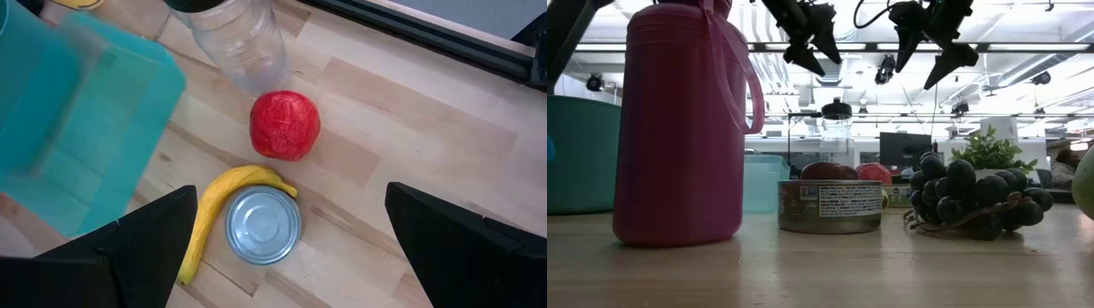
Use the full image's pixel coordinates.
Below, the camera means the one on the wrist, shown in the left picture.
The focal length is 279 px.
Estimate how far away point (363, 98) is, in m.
0.338
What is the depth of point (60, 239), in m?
0.402
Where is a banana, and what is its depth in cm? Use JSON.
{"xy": [213, 213], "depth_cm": 33.3}
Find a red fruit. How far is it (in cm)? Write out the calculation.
Pixel: (284, 125)
Endpoints: (249, 119), (319, 131)
Size in the image = sqrt((319 - 249)^2 + (131 - 119)^2) = 71 px
True size ≈ 7.5 cm
Depth = focal length * true size / size in the image = 279 * 7.5 / 71 = 29.5 cm
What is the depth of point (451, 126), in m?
0.310
